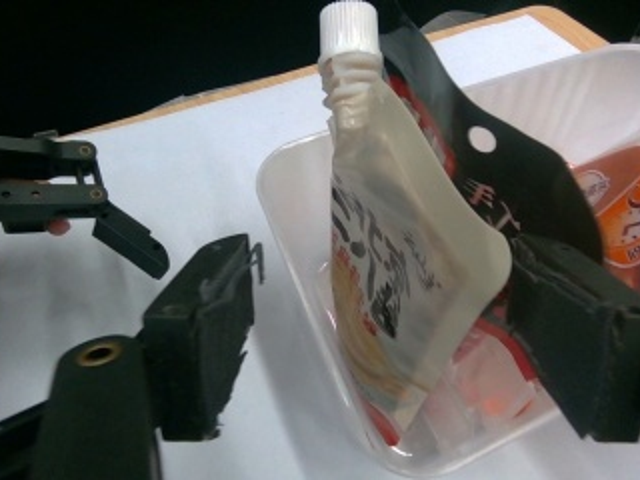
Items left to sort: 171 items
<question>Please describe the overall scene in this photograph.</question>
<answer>A translucent plastic container holding several packaged items stands on a white surface, with a pale, capped pouch leaning upright in it. Dark gripper jaws are visible on both sides of the image, and another dark mechanical gripper appears at the left. The background is very dark.</answer>
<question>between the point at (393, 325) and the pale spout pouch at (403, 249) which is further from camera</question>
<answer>point at (393, 325)</answer>
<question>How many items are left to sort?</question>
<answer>There are 171 items left to sort.</answer>
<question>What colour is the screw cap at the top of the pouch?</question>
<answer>The screw cap is white.</answer>
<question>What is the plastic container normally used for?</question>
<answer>Holding and storing items.</answer>
